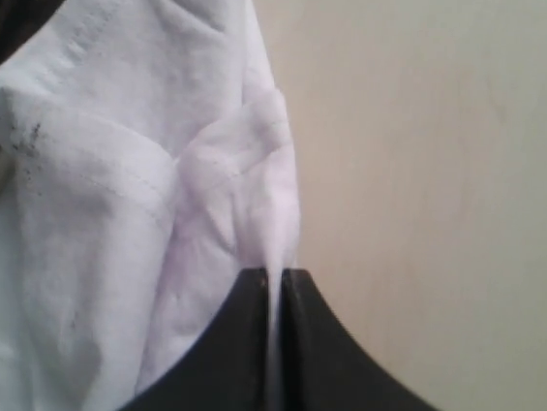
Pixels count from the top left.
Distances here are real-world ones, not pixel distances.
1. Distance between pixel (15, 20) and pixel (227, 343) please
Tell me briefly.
I get 19 cm.
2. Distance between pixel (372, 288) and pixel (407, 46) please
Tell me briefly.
I get 8 cm.
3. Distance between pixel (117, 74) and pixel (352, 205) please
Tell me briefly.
I get 10 cm.
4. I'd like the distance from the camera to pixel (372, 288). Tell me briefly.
16 cm from the camera.
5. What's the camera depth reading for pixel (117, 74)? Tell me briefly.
It's 17 cm away.
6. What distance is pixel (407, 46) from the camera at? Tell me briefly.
The depth is 16 cm.
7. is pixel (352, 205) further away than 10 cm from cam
Yes
